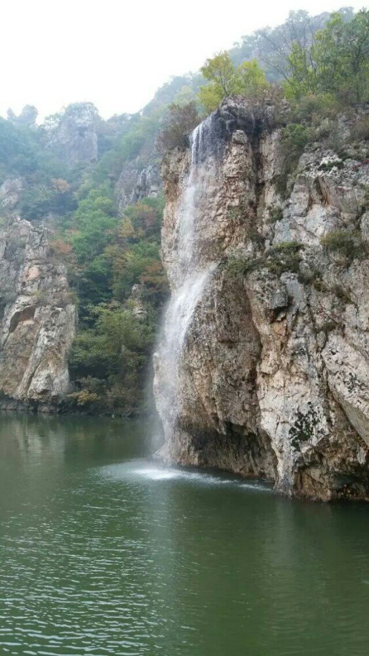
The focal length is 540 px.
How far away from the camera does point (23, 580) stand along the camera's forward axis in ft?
32.6

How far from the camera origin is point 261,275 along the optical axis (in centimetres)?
1684

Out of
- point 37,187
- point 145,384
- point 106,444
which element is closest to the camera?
point 106,444

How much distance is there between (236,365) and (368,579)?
32.5 ft

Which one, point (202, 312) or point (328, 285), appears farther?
point (202, 312)

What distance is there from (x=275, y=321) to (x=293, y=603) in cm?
899

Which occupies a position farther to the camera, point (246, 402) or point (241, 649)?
point (246, 402)

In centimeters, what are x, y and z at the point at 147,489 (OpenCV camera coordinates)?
(-118, 509, 1703)

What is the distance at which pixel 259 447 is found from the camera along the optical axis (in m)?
18.8

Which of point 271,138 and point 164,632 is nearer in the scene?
point 164,632

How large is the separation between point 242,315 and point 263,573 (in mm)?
10022

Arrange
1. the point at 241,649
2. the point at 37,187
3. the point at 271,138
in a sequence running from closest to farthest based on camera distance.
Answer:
1. the point at 241,649
2. the point at 271,138
3. the point at 37,187

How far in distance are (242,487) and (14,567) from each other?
833 cm

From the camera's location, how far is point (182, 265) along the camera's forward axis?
23.9 metres

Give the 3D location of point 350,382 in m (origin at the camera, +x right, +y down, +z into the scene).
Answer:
(4.28, 1.40, 13.95)

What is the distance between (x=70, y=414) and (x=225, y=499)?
89.6 ft

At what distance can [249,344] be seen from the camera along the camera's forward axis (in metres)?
18.6

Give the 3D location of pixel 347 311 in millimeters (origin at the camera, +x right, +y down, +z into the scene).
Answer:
(4418, -435, 14641)

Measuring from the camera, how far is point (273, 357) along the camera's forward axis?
16.8 metres

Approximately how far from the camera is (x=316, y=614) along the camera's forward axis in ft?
27.5

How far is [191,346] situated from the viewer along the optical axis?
794 inches

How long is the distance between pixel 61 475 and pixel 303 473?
8.78 m

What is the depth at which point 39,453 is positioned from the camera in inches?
941
